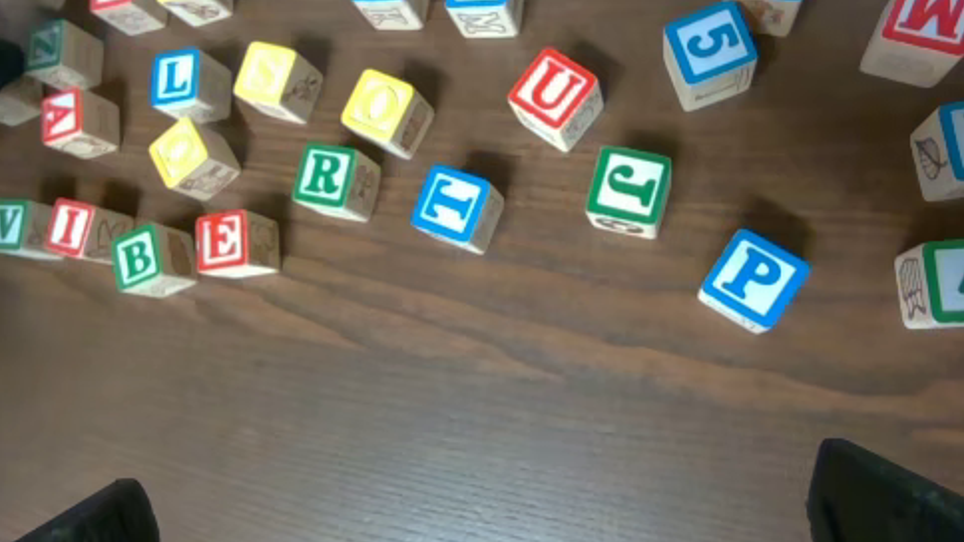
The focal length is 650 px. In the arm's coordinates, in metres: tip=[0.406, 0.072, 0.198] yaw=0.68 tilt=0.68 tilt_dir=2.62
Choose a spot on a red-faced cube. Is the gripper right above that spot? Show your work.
Red-faced cube: at (238, 234)
Going straight down, the gripper lands at: (593, 444)
Gap right in the picture ~ -0.169 m
Gap up in the picture ~ 0.101 m
Picture right, in the arm's axes = (cos(yaw), sin(yaw)) = (cos(0.68), sin(0.68)) = (0.778, 0.629)
Picture up, in the arm's axes = (-sin(yaw), cos(yaw)) = (-0.629, 0.778)
Move = gap right * picture right + gap up * picture up = -0.169 * (0.778, 0.629) + 0.101 * (-0.629, 0.778) = (-0.195, -0.028) m
New position = tip + move = (0.406, 0.072) + (-0.195, -0.028) = (0.211, 0.044) m
Distance to move = sqrt((-0.195)**2 + (-0.028)**2) = 0.197 m
Lined up (within 0.02 m)? 0.197 >= 0.02, so no
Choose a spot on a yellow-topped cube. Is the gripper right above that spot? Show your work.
Yellow-topped cube: at (277, 82)
Going straight down, the gripper lands at: (593, 444)
Gap right in the picture ~ -0.149 m
Gap up in the picture ~ 0.178 m
Picture right, in the arm's axes = (cos(yaw), sin(yaw)) = (cos(0.68), sin(0.68)) = (0.778, 0.629)
Picture up, in the arm's axes = (-sin(yaw), cos(yaw)) = (-0.629, 0.778)
Move = gap right * picture right + gap up * picture up = -0.149 * (0.778, 0.629) + 0.178 * (-0.629, 0.778) = (-0.228, 0.045) m
New position = tip + move = (0.406, 0.072) + (-0.228, 0.045) = (0.178, 0.117) m
Distance to move = sqrt((-0.228)**2 + 0.045**2) = 0.232 m
Lined up (within 0.02 m)? 0.232 >= 0.02, so no
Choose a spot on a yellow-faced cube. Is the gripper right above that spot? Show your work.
Yellow-faced cube: at (389, 114)
Going straight down, the gripper lands at: (593, 444)
Gap right in the picture ~ -0.087 m
Gap up in the picture ~ 0.152 m
Picture right, in the arm's axes = (cos(yaw), sin(yaw)) = (cos(0.68), sin(0.68)) = (0.778, 0.629)
Picture up, in the arm's axes = (-sin(yaw), cos(yaw)) = (-0.629, 0.778)
Move = gap right * picture right + gap up * picture up = -0.087 * (0.778, 0.629) + 0.152 * (-0.629, 0.778) = (-0.163, 0.064) m
New position = tip + move = (0.406, 0.072) + (-0.163, 0.064) = (0.243, 0.136) m
Distance to move = sqrt((-0.163)**2 + 0.064**2) = 0.175 m
Lined up (within 0.02 m)? 0.175 >= 0.02, so no
